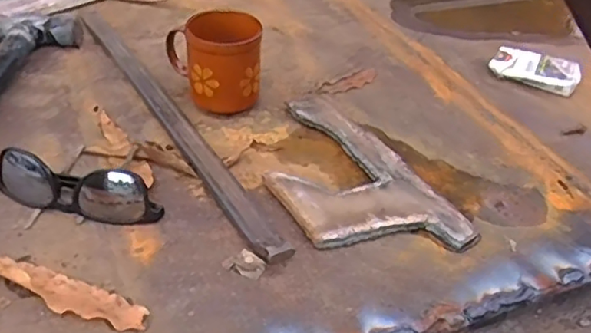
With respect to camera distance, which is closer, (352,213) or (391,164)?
(352,213)

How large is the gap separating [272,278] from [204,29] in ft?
0.89

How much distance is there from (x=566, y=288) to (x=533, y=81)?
0.34 metres

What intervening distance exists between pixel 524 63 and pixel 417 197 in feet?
1.07

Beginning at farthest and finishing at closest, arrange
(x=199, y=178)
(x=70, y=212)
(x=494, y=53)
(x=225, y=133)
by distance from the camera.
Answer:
(x=494, y=53)
(x=225, y=133)
(x=199, y=178)
(x=70, y=212)

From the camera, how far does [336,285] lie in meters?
0.43

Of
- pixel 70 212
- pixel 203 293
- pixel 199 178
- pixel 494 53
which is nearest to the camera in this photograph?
pixel 203 293

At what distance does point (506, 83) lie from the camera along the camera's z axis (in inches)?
28.68

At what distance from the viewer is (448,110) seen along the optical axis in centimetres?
65.7

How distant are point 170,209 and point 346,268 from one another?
0.15 meters

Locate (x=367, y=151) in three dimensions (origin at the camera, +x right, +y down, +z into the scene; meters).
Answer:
(0.070, -0.015, 0.569)

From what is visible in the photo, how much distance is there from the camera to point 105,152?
0.54 meters

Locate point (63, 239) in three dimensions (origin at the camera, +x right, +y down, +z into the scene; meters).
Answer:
(-0.181, 0.056, 0.455)

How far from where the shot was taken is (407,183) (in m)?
0.54

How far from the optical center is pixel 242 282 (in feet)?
1.38

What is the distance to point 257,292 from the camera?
1.365ft

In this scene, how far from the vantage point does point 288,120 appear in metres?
0.61

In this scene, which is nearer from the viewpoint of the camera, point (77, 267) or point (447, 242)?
point (77, 267)

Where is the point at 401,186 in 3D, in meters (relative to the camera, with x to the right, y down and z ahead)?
(0.097, 0.018, 0.532)

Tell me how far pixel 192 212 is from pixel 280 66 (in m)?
0.28

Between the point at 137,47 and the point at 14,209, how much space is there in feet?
1.05

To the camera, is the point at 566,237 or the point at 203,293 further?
the point at 566,237

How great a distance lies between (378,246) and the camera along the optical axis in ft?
1.55
